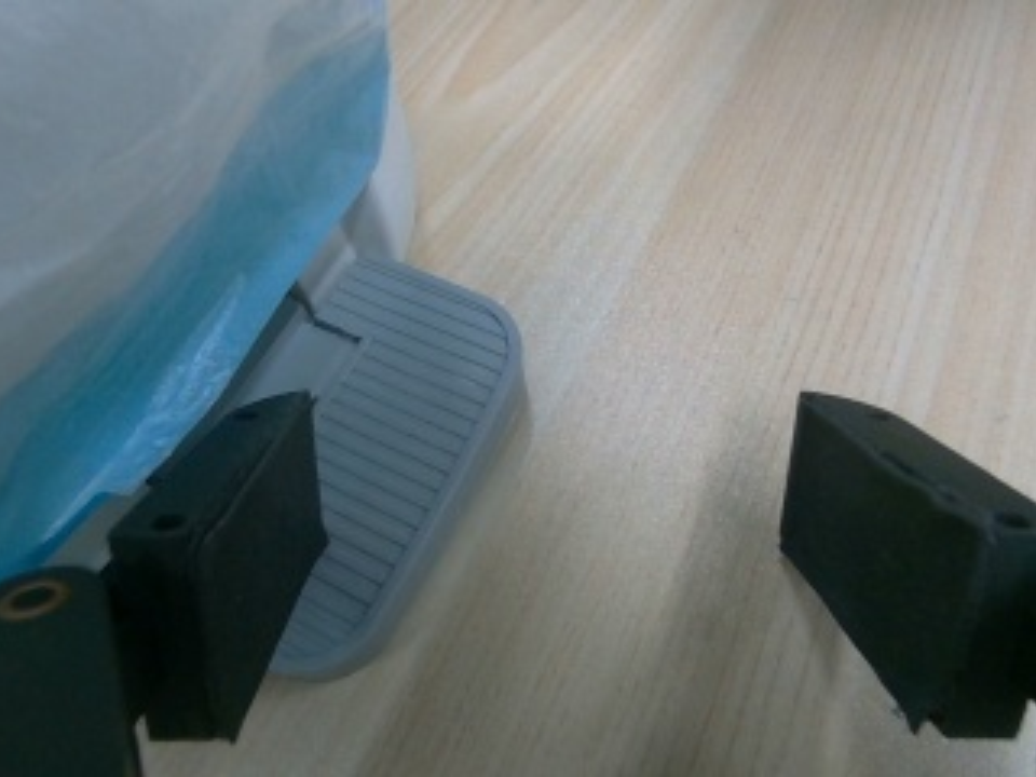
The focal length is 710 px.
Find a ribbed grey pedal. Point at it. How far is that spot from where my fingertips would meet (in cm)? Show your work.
Where the fingertips would meet: pixel (558, 435), depth ~ 11.4 cm
Ribbed grey pedal: pixel (419, 396), depth ~ 11.8 cm
Ahead = object depth - fingertip depth = 11.8 - 11.4 = 0.4 cm
Right of the fingertips ~ -2.3 cm
Down from the fingertips ~ -0.6 cm
Total distance = sqrt(ahead**2 + right**2 + down**2) = sqrt(0.4**2 + (-2.3)**2 + (-0.6)**2) = 2.4 cm
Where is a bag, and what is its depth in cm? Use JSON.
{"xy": [95, 160], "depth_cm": 5.9}
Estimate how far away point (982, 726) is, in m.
0.065
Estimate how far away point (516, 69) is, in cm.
18.7
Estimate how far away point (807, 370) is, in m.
0.123
